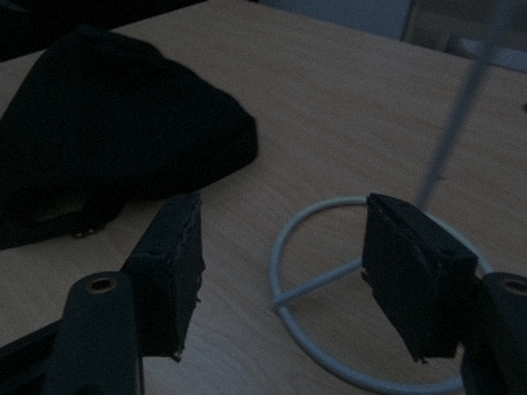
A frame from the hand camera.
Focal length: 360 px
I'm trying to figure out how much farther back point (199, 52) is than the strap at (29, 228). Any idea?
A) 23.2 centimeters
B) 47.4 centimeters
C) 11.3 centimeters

A

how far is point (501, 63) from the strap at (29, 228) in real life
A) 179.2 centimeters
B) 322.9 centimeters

A

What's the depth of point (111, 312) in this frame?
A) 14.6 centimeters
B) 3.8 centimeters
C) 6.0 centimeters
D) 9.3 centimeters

C

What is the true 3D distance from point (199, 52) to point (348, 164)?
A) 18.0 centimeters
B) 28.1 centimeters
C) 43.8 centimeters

B

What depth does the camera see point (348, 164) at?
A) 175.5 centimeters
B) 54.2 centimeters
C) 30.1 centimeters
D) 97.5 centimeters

C

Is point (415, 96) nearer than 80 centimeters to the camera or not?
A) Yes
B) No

A

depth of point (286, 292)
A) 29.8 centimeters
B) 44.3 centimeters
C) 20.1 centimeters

C

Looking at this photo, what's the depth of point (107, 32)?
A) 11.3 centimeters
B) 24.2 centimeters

B

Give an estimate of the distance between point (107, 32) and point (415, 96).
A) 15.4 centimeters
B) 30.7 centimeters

B

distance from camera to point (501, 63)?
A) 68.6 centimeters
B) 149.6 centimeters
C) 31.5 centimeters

B

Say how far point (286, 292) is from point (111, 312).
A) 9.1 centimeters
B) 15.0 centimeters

B

